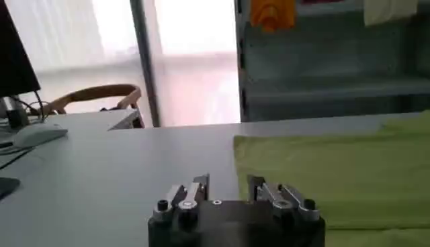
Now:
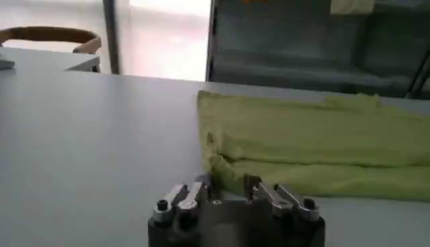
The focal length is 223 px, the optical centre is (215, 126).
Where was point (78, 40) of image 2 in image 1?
[122, 93]
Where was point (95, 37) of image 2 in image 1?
[135, 88]
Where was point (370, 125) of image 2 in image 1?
out of view
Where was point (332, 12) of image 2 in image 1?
[367, 23]
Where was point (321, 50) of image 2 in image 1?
[361, 63]
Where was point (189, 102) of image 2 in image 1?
[226, 150]
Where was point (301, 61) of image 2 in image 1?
[340, 78]
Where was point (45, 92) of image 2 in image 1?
[90, 157]
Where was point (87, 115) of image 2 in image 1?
[126, 180]
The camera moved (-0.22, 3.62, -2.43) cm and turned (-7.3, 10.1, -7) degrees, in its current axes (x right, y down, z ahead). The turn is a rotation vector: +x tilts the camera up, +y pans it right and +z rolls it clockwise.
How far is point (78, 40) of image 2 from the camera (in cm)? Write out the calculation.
In image 1: (122, 93)
Lens distortion: small
Corrected for the turn = (122, 93) rotated by (7.3, -10.1, 7) degrees = (75, 43)
Shift in x = 75 - 78 = -3 px, too small to triangulate
Estimated depth ≈ 145.0 cm
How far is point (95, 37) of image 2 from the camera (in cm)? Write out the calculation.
In image 1: (135, 88)
Lens distortion: small
Corrected for the turn = (135, 88) rotated by (7.3, -10.1, 7) degrees = (91, 40)
Shift in x = 91 - 95 = -4 px, too small to triangulate
Estimated depth ≈ 139.6 cm
